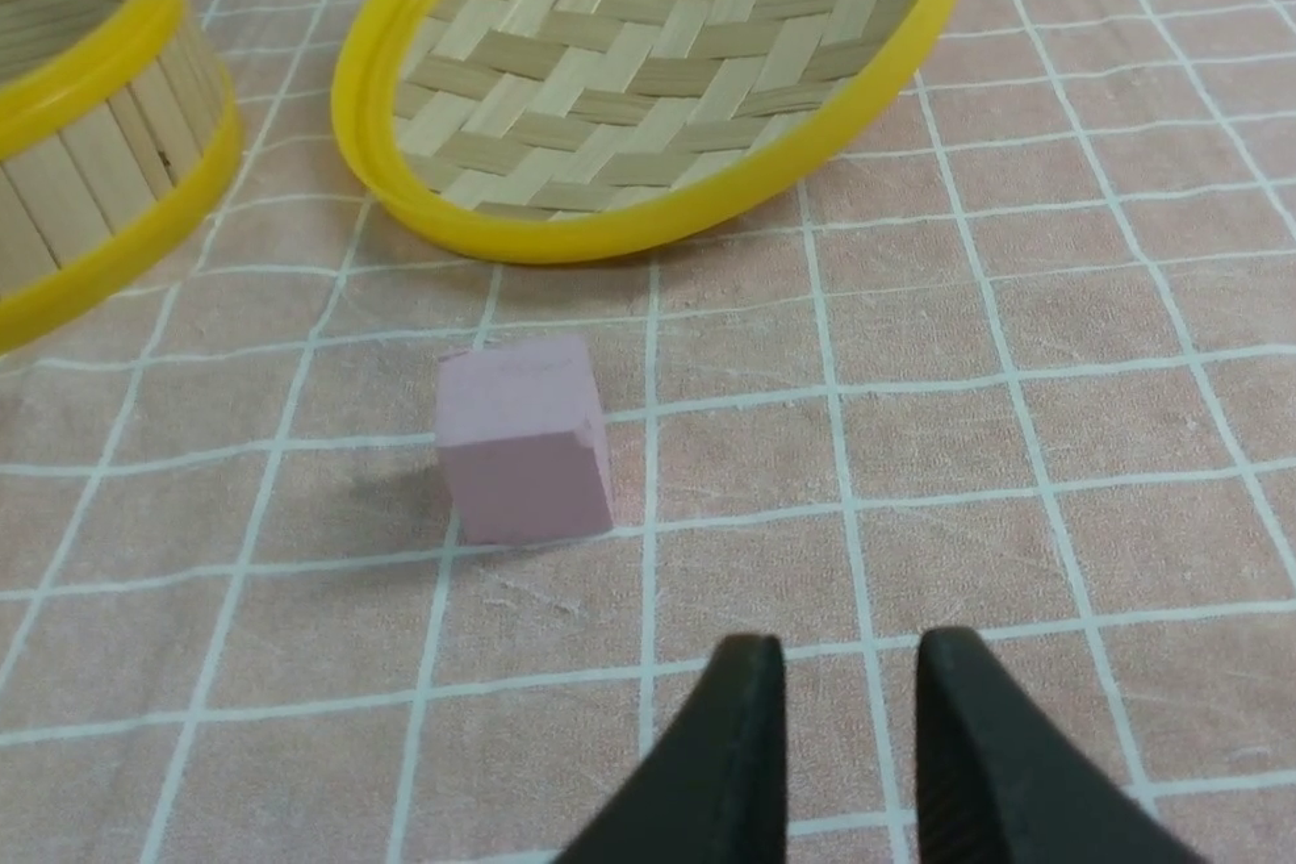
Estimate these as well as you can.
Input: width of the pink cube in centimeters?
Output: 3.6
Input: Find the distance between the pink cube and the camera. Measure in centimeters.
Output: 26.2
